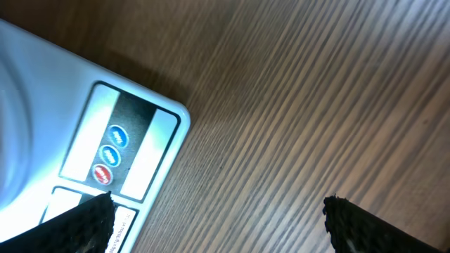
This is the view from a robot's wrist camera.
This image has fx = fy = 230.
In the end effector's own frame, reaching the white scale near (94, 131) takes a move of 0.080 meters to the left, 0.008 meters up and 0.054 meters forward.
